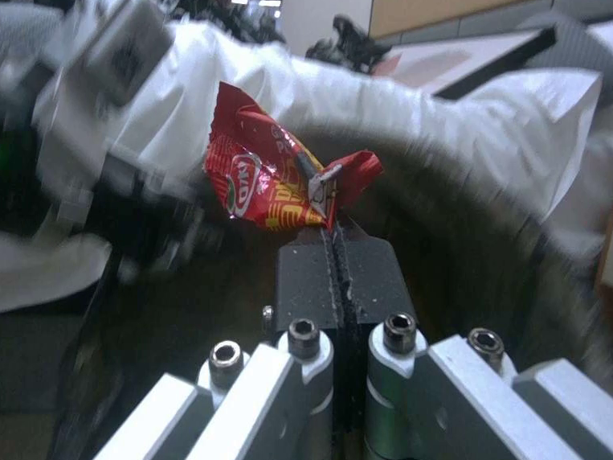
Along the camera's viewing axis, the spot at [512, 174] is 0.698 meters out.
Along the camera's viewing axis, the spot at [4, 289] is 0.494 meters out.
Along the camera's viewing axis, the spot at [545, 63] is 0.860 meters out.
